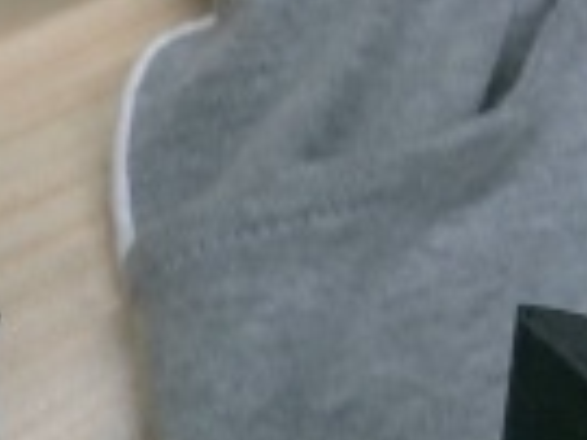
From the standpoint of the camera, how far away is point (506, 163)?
0.149 m

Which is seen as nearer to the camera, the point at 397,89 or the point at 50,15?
the point at 397,89

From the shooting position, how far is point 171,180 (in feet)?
0.457

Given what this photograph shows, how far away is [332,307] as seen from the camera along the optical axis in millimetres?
130

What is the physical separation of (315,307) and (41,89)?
0.205 feet

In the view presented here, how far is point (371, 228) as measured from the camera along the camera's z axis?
0.443 feet

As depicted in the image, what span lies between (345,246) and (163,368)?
0.031m

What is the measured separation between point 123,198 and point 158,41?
0.089 ft

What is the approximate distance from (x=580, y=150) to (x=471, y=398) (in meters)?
0.046

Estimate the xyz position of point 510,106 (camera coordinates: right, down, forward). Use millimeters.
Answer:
(32, -17, 151)

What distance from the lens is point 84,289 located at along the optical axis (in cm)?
13.8

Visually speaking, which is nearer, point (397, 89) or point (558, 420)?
point (558, 420)

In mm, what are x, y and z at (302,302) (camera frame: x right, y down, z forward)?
(1, 11, 128)

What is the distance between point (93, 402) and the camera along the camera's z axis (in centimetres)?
12.9

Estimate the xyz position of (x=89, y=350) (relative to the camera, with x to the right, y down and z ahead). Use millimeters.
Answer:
(-30, 19, 133)

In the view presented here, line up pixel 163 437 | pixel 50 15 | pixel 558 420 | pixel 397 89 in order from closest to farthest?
pixel 558 420 < pixel 163 437 < pixel 397 89 < pixel 50 15

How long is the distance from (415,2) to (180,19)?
43 mm

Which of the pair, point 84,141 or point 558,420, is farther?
point 84,141

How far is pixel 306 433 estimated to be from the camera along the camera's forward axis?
123 mm

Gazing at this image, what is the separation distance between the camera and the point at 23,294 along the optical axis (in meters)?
0.135

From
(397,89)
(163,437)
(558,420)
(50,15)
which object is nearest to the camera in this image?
(558,420)

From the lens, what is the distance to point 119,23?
0.549ft
